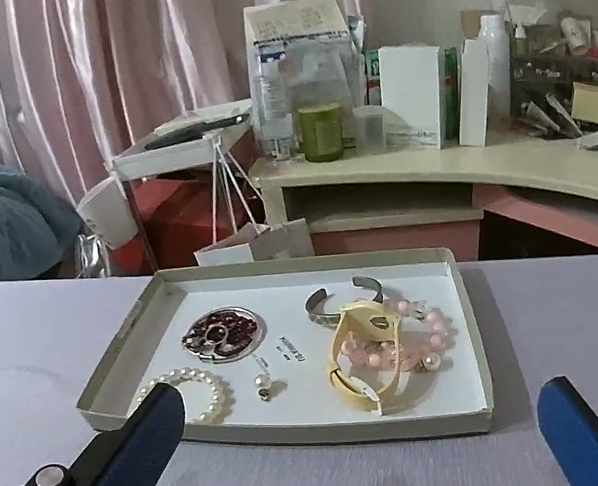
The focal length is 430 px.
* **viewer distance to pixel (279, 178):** 70.4 centimeters
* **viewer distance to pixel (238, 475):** 24.2 centimeters
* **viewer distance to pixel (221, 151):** 66.9 centimeters
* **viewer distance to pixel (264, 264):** 41.4 centimeters
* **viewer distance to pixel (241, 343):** 35.1 centimeters
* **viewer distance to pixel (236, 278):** 42.2 centimeters
